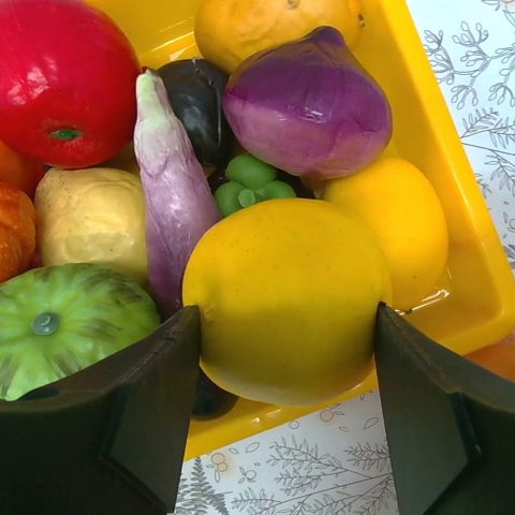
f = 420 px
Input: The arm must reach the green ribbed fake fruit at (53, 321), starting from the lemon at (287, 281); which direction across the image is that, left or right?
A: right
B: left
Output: B: left
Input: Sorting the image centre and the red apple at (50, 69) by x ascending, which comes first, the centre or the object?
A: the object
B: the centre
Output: A: the object
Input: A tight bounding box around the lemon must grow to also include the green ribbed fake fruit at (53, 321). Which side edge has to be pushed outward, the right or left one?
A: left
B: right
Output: A: left
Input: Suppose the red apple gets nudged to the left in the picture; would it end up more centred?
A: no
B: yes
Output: A: no
